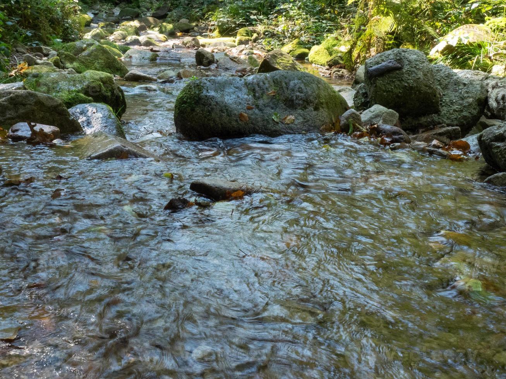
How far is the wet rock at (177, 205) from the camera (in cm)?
303.9
